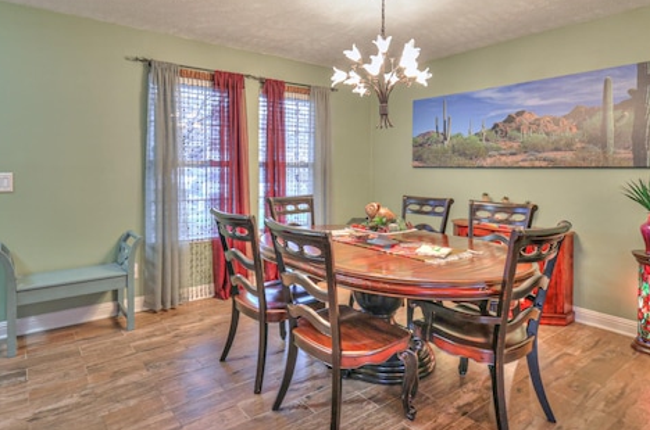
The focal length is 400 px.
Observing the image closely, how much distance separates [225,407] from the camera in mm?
2210

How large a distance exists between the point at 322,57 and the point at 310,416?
350 cm

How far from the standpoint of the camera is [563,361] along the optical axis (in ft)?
9.44

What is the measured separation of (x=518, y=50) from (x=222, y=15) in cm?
272

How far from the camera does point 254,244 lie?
215cm

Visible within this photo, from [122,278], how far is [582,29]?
4.26 meters

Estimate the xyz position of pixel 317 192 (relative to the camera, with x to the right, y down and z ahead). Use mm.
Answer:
(-102, -281, 4684)

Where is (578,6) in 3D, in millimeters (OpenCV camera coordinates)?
(1895, -1581, 3052)

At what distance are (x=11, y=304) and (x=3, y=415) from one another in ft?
2.90

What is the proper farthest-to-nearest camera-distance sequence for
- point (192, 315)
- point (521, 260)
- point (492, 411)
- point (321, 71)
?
point (321, 71), point (192, 315), point (492, 411), point (521, 260)

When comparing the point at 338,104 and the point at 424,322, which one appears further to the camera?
the point at 338,104

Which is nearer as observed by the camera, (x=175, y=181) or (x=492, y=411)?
(x=492, y=411)

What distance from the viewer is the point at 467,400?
7.73 ft

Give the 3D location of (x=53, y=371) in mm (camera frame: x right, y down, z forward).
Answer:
(-1711, 974, 2497)

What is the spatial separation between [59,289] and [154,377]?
105 centimetres

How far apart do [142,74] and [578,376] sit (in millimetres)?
3960

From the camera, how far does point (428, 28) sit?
3.46 m

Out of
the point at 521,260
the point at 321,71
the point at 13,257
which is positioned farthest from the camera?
the point at 321,71

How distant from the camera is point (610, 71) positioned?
3.30m

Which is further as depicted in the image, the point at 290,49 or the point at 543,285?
the point at 290,49

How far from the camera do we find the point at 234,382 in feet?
8.06

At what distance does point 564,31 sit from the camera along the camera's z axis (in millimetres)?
3493

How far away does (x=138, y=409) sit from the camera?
7.08 ft
